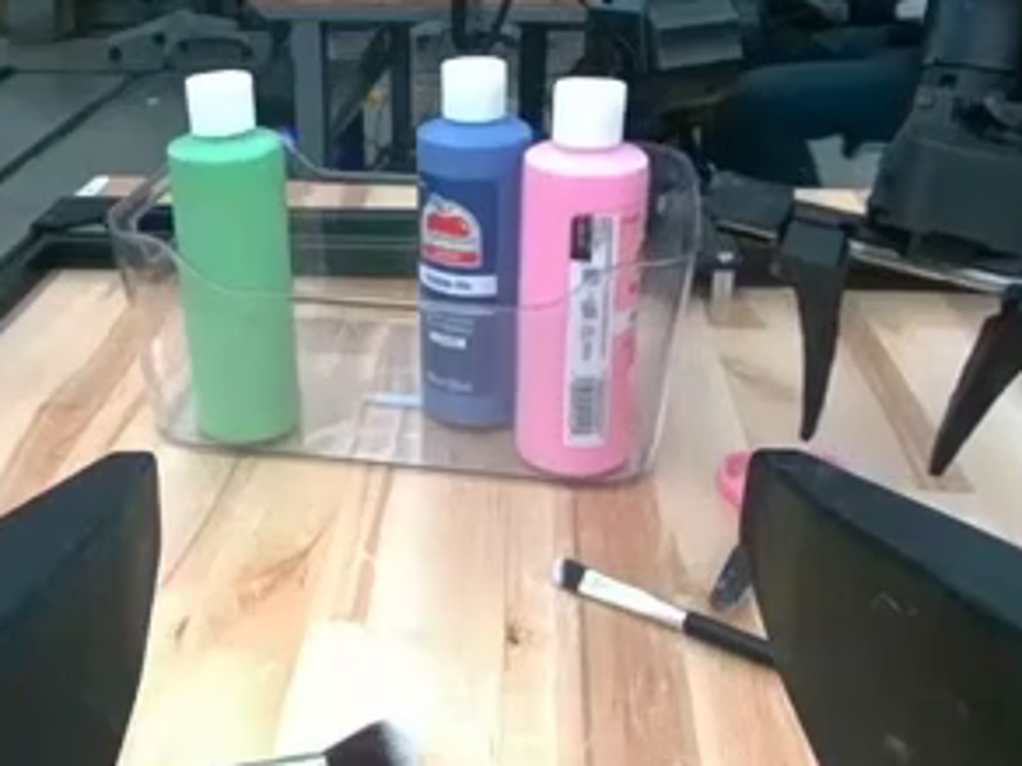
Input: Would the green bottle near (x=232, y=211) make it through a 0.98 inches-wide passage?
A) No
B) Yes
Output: A) No
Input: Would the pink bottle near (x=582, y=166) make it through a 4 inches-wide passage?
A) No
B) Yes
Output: B) Yes
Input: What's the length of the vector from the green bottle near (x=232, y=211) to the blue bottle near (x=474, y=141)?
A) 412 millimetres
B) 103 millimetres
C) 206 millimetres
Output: B) 103 millimetres
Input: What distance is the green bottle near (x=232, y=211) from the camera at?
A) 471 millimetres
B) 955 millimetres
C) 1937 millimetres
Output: A) 471 millimetres
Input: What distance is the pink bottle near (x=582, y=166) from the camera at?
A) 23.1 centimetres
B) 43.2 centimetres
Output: B) 43.2 centimetres
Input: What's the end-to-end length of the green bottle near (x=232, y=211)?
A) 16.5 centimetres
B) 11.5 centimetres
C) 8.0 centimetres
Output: A) 16.5 centimetres
